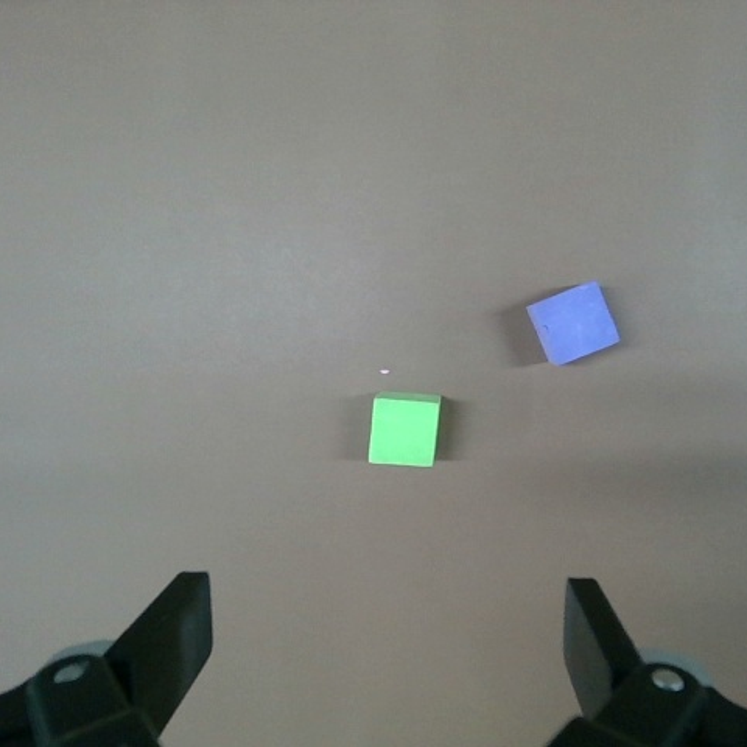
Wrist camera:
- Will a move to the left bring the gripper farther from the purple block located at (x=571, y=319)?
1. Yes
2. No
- 1
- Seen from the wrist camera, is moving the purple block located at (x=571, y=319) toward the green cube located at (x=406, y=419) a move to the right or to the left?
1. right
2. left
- 2
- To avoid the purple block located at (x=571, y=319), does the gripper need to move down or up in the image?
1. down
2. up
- 1
